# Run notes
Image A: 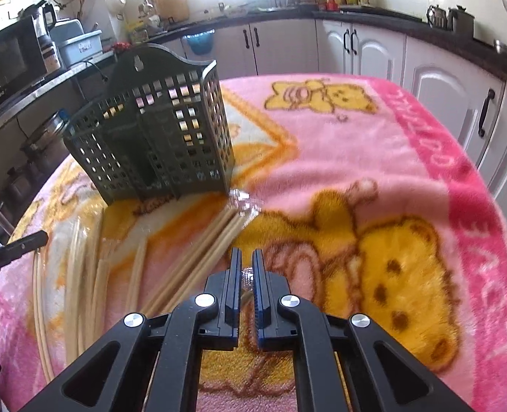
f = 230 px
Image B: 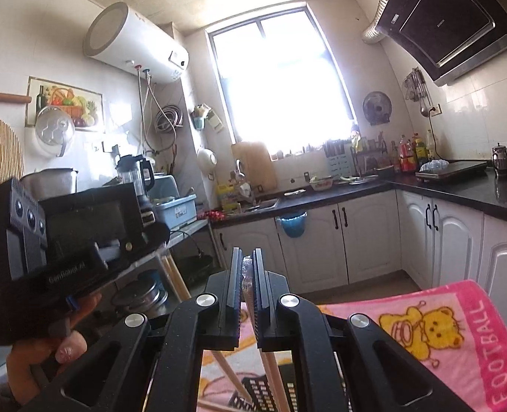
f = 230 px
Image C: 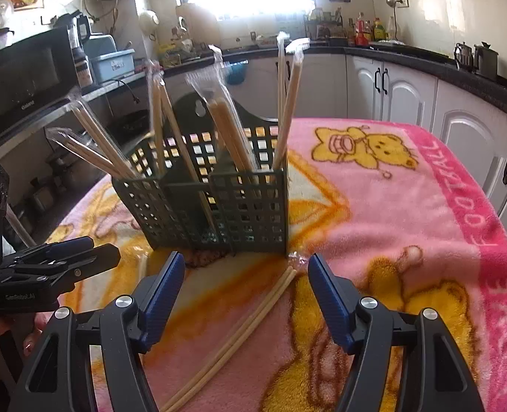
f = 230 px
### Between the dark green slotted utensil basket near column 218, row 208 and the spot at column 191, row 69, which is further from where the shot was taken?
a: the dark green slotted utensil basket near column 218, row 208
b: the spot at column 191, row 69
b

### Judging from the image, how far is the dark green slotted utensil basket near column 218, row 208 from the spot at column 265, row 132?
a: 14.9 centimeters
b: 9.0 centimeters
b

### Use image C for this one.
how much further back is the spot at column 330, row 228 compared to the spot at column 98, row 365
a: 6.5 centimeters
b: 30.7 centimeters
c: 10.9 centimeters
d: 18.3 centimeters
c

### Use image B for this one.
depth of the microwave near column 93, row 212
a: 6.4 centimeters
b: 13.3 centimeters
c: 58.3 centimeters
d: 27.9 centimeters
c

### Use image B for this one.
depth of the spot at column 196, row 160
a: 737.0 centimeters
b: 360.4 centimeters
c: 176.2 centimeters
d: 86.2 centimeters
c

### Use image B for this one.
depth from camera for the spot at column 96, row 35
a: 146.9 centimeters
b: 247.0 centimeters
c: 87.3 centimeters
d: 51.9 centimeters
c

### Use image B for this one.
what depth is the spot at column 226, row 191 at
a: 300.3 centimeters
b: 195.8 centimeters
b

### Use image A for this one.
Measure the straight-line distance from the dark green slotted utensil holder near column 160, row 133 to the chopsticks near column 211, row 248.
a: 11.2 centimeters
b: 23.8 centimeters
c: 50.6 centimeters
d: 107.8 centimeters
a

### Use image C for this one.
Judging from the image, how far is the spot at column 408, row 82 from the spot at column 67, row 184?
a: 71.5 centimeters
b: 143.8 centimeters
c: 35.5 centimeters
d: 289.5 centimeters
b

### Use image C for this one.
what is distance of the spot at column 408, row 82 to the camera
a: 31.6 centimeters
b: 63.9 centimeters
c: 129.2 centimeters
b

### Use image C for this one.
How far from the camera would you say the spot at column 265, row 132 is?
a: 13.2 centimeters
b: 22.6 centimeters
b

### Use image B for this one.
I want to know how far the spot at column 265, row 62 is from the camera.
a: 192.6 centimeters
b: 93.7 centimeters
a

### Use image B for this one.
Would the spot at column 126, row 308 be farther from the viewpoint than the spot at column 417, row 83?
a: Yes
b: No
b

